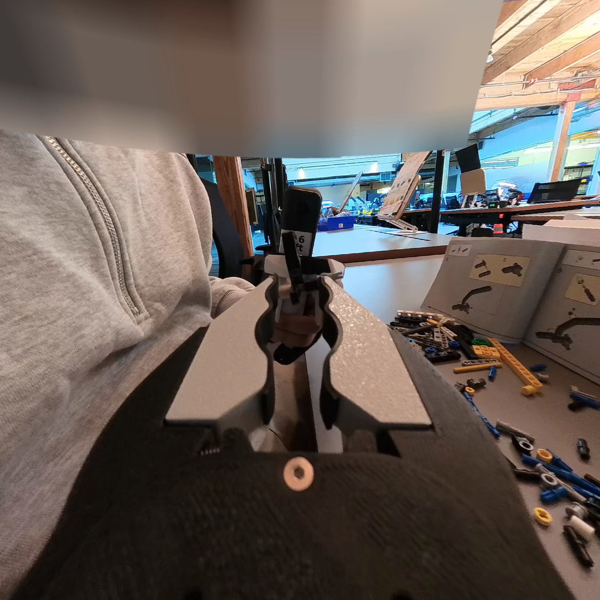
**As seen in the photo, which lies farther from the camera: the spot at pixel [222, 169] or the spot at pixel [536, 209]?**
the spot at pixel [536, 209]

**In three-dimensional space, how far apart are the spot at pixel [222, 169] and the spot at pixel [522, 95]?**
6.56 m

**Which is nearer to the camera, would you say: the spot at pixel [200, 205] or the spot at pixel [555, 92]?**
the spot at pixel [200, 205]

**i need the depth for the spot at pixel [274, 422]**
0.24 m

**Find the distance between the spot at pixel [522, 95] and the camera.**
4.93 m

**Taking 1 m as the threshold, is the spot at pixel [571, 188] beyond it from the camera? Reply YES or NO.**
YES

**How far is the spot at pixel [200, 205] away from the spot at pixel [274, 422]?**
0.27 m

